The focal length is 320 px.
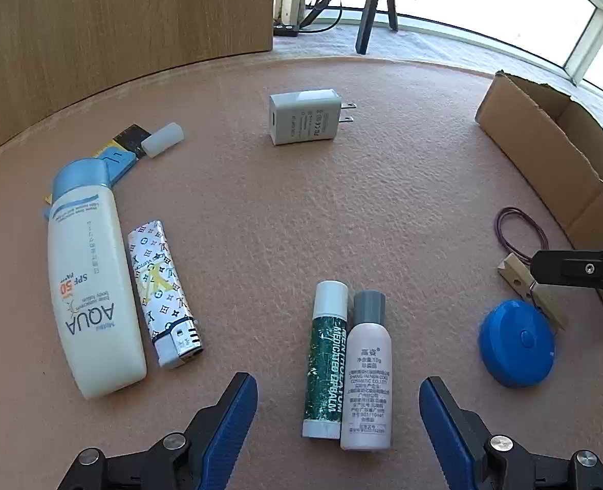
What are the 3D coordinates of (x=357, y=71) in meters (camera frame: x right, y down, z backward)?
(0.056, -0.197, -0.313)

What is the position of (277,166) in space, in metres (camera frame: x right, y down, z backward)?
(-0.017, -0.053, -0.208)

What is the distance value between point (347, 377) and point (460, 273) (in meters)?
0.097

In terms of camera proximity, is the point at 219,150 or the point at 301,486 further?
the point at 219,150

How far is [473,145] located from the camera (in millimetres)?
250

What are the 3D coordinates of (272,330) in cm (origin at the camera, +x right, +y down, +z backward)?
(-1.4, 4.0, -14.4)

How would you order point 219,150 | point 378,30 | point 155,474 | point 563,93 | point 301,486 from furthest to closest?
point 378,30 > point 563,93 > point 219,150 > point 301,486 > point 155,474

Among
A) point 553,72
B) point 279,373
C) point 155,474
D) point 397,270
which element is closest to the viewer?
point 155,474

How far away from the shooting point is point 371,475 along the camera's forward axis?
0.106 meters

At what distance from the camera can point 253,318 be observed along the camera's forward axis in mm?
147

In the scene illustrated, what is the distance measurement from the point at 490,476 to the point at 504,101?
0.297 m

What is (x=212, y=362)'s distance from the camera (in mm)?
133

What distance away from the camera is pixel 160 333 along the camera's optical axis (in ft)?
0.427

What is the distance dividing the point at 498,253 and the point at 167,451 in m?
0.208

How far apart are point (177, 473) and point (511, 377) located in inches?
5.91

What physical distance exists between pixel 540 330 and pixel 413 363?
8.0cm

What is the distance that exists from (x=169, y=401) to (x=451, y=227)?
190 mm

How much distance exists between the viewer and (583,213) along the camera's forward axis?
0.173 m

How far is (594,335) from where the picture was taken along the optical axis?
0.145m

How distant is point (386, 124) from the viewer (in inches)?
9.83

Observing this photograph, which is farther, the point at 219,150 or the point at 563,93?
the point at 563,93

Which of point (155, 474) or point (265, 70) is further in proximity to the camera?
point (265, 70)

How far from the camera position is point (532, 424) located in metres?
0.114
